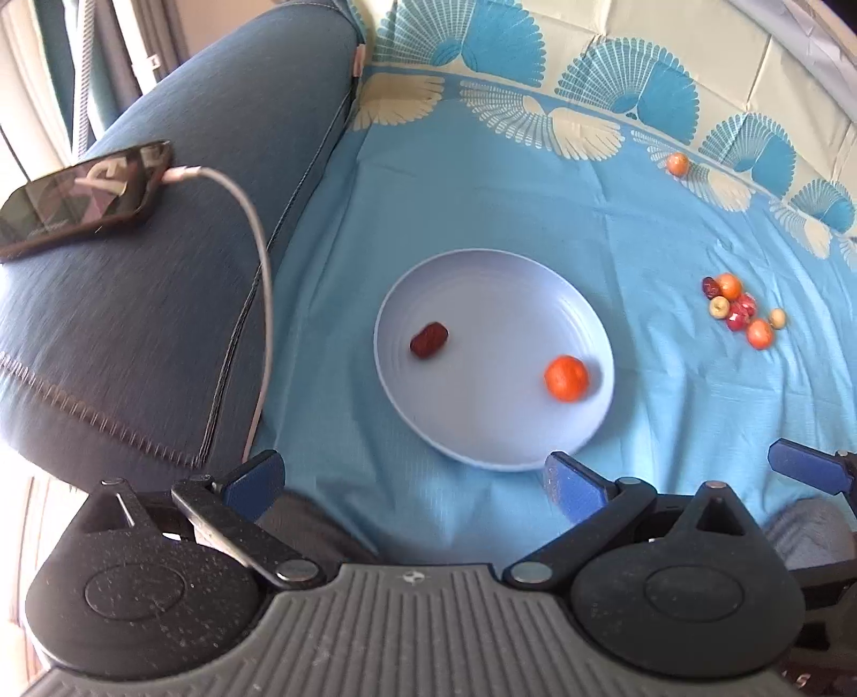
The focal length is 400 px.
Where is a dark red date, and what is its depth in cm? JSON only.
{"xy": [433, 337], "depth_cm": 31.5}
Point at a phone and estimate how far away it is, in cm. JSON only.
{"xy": [126, 192], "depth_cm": 17.6}
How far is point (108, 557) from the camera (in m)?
0.05
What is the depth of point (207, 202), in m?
0.22
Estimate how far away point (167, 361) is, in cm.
19.8
